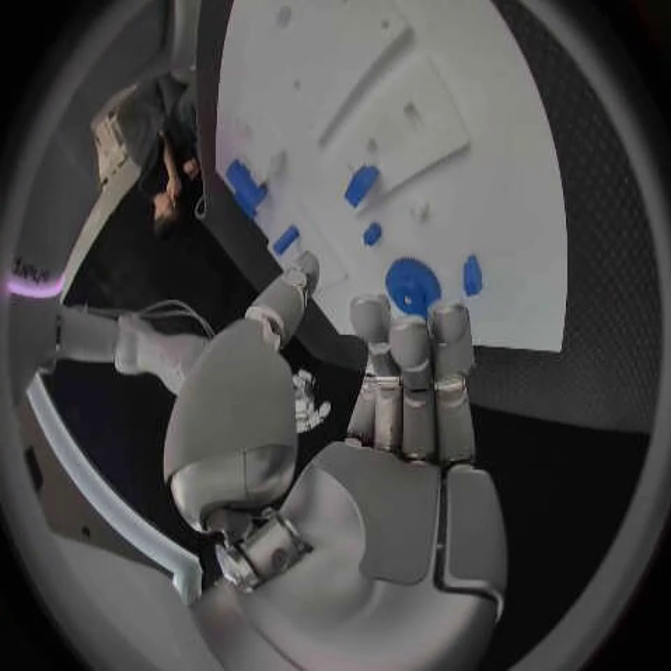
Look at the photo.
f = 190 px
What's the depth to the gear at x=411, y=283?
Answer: 17.7 centimeters
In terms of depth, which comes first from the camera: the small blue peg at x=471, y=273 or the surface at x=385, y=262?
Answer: The small blue peg at x=471, y=273
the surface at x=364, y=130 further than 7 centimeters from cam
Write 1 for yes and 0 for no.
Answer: 1
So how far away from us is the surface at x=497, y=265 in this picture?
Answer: 11.7 centimeters
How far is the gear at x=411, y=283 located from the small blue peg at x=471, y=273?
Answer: 6.2 centimeters
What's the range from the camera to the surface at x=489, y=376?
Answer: 20.6 centimeters
